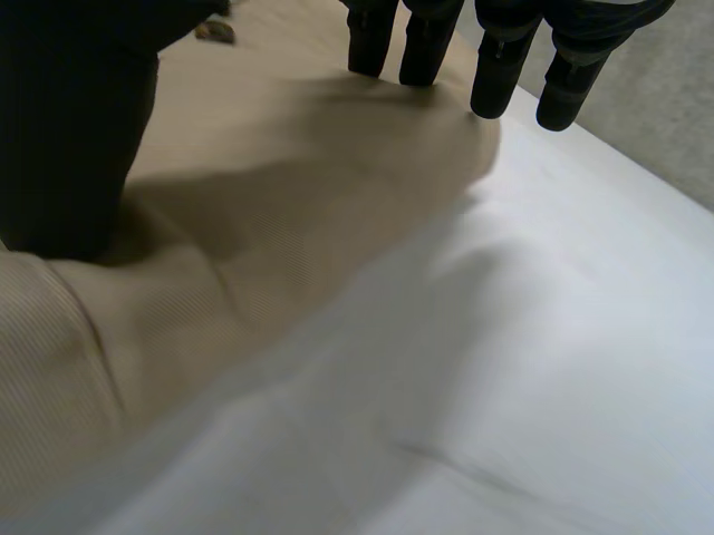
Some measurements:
1. Need depth of pixel 677,301 from the camera. Measure in inches.
9.9 inches.
2. How far away does pixel 426,517 sit from the point where this was shot? Measure in inches.
4.3 inches.
3. is pixel 108,468 nearer to camera compared to pixel 420,317
(yes/no)
Yes.
4. So how far away from us is pixel 544,206 in this picture? Measure in inches.
11.2 inches.
